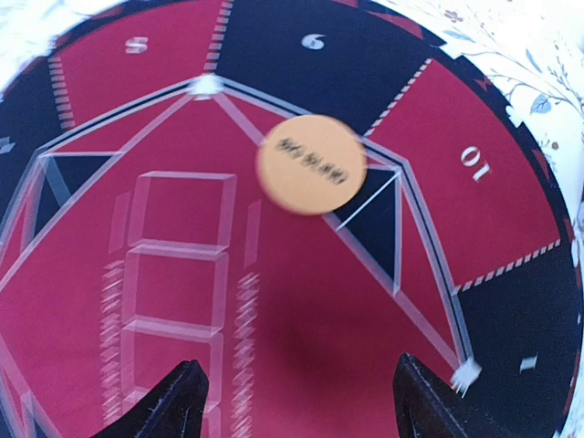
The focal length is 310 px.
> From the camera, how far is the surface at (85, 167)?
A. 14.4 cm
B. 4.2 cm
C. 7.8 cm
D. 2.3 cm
A
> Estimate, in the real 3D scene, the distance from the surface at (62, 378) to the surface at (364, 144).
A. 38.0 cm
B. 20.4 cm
B
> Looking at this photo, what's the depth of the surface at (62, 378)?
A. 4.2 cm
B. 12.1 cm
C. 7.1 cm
B
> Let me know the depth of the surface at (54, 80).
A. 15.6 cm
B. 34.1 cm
A
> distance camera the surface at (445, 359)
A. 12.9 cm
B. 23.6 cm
A
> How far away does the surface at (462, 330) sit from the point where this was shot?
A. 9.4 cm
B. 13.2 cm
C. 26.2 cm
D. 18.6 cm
B
